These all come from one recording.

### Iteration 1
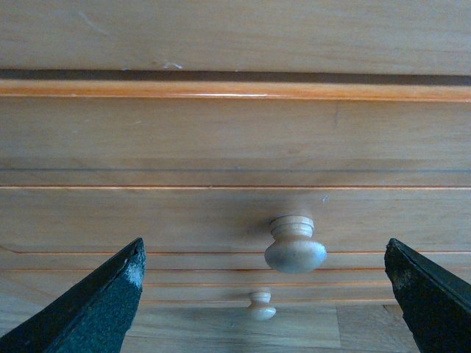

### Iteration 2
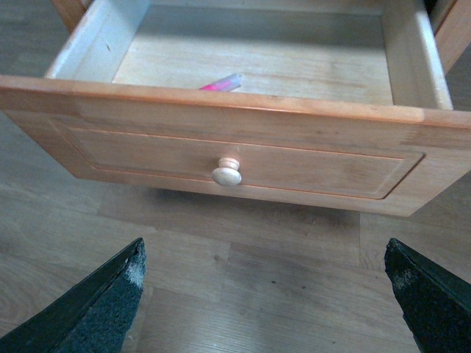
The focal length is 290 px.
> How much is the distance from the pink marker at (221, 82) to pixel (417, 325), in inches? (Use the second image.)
12.5
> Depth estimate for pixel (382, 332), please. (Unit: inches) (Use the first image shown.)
15.8
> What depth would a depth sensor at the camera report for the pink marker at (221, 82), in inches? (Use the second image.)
13.8
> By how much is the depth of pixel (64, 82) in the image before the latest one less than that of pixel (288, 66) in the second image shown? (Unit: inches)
11.7
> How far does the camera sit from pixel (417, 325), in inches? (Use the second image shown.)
3.3
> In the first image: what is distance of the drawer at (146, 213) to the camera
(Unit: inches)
4.5
